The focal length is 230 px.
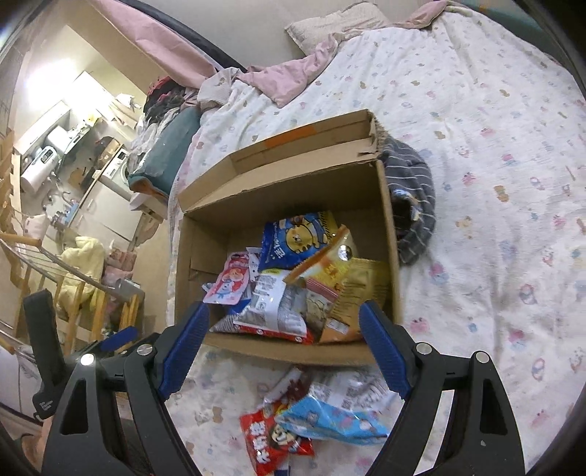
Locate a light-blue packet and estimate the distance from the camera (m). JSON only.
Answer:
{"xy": [329, 419], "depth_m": 0.149}

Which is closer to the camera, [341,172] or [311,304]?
[341,172]

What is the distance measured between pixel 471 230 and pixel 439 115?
253 mm

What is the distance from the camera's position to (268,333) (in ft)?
0.853

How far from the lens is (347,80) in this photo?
0.480 meters

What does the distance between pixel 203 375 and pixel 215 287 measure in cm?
16.0

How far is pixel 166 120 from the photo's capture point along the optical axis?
0.693 metres

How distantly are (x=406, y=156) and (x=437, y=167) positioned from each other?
0.190 ft

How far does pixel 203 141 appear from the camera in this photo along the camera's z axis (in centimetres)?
55.9

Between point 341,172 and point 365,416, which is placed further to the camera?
point 341,172

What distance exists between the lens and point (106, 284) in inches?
65.19

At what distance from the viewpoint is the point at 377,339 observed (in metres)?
0.086

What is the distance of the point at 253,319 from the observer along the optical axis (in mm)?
262

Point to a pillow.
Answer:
(329, 24)

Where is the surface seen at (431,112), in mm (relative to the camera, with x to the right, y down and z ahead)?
(286, -254, 314)

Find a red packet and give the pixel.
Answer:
(263, 439)

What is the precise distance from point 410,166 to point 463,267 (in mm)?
151

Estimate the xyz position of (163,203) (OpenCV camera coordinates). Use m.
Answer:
(-0.361, -0.120, 0.600)

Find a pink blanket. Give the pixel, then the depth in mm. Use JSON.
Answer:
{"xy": [289, 79], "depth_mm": 657}

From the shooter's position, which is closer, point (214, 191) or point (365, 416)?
point (365, 416)

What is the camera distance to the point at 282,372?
0.266 m
